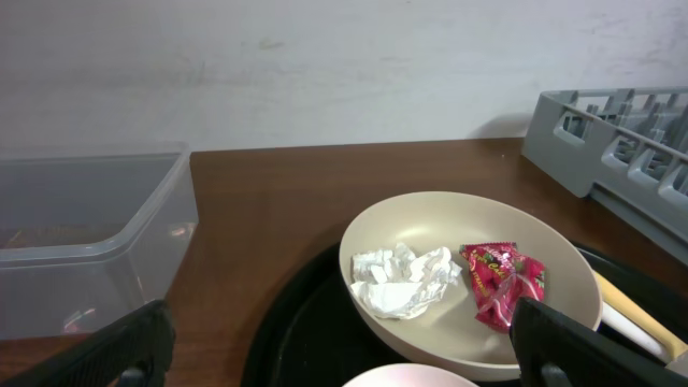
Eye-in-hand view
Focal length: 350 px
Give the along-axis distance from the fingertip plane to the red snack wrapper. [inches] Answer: About 6.6 in
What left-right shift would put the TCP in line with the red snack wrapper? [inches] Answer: Right by 5.5 in
